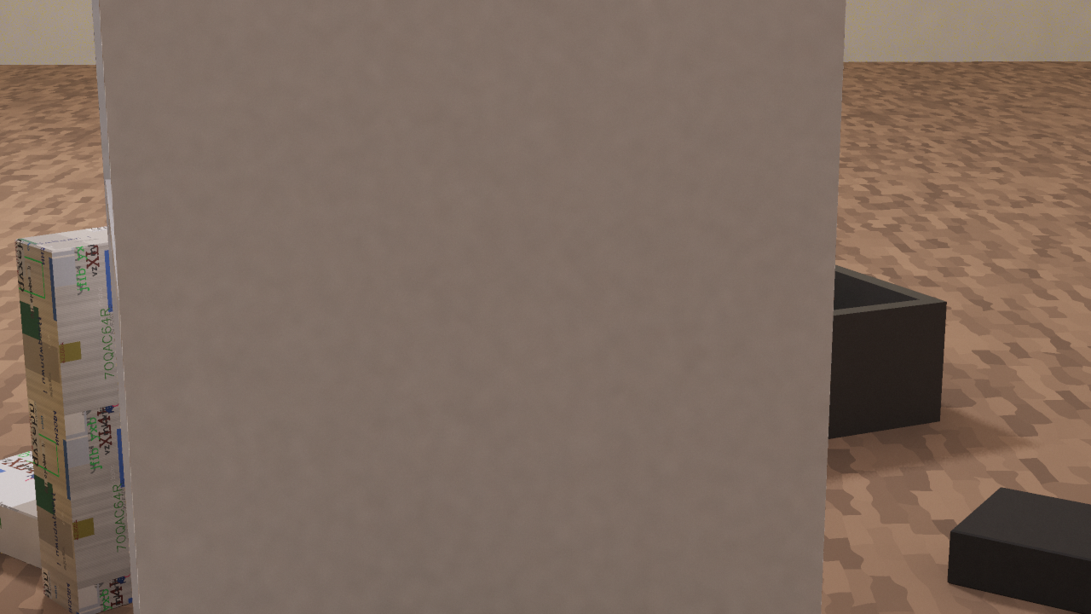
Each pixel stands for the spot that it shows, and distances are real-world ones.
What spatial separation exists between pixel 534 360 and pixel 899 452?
0.580 meters

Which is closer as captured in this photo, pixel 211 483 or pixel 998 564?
pixel 211 483

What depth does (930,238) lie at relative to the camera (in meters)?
1.535

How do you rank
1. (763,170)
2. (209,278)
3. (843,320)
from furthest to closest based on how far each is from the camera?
(843,320)
(763,170)
(209,278)

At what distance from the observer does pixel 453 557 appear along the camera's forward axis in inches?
15.54

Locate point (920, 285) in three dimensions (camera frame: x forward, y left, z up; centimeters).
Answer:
(134.2, -31.2, 1.8)

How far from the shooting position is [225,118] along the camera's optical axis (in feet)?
1.167

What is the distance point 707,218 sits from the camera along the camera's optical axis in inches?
15.46

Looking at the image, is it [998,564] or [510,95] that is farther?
[998,564]

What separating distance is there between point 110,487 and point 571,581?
36.1cm

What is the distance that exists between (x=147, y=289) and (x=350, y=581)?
0.086 m

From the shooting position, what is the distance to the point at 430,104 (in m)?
0.368

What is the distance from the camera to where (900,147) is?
2125 millimetres

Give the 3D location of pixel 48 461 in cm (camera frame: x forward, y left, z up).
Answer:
(70.7, 21.8, -6.8)

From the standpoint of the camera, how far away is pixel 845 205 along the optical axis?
1.706 m

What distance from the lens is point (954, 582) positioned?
2.437 ft

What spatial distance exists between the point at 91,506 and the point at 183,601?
0.344m

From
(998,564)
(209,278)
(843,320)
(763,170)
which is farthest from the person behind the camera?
(843,320)

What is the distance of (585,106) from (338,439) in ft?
0.319

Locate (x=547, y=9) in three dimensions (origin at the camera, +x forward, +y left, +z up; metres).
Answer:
(0.370, 0.000, 0.068)

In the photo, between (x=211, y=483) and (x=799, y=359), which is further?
(x=799, y=359)

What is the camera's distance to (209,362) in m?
0.367

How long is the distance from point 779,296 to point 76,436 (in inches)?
15.48
